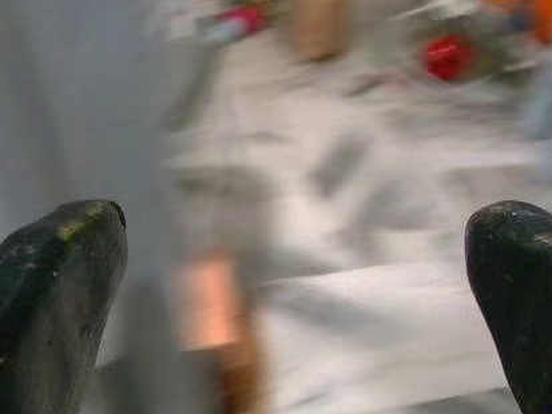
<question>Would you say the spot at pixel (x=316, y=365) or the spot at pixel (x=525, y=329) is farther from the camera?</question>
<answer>the spot at pixel (x=316, y=365)</answer>
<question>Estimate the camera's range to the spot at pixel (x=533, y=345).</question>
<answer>about 7.9 centimetres</answer>
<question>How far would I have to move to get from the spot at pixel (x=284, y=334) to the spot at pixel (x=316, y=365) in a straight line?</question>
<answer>about 8.4 centimetres</answer>
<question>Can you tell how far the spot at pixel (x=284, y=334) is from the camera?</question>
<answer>about 101.5 centimetres</answer>
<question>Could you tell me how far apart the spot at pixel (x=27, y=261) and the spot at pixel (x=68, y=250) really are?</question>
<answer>about 0.6 centimetres</answer>
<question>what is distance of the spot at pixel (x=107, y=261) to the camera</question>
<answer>about 9.0 centimetres</answer>
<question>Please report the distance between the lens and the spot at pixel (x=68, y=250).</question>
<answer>about 7.6 centimetres</answer>
